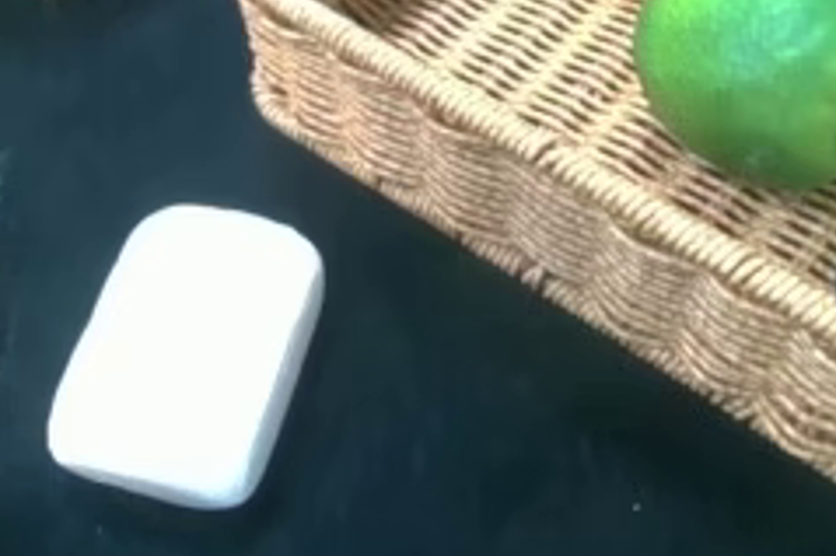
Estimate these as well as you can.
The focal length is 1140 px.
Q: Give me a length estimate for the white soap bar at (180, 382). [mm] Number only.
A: 86
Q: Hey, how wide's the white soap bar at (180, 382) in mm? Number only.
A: 61
